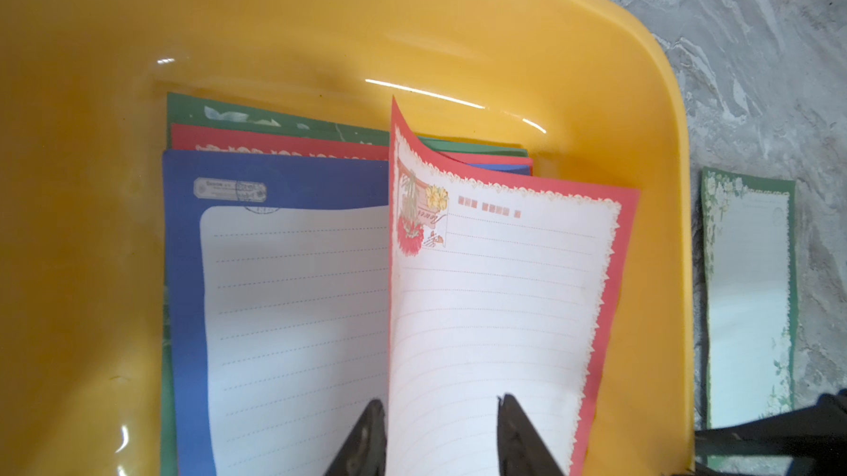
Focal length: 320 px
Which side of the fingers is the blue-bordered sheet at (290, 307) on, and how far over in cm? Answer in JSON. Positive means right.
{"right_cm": -6.4}
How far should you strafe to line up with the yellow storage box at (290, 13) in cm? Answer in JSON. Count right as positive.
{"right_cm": -5.7}
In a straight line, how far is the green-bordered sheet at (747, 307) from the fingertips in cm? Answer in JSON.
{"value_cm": 35.4}
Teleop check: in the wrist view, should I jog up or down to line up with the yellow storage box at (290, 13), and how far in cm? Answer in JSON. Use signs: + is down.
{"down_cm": -10.2}
